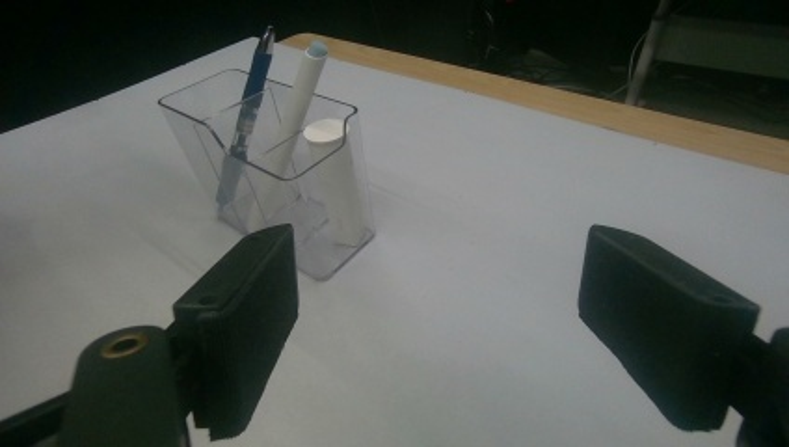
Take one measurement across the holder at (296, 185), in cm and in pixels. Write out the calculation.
Physical span ≈ 16.0 cm
Opposite edges: (239, 72), (341, 266)
Span in the image = sqrt((341 - 239)^2 + (266 - 72)^2) = 219 px
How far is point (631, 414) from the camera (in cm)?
19.7
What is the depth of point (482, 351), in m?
0.23
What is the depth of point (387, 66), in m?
0.58
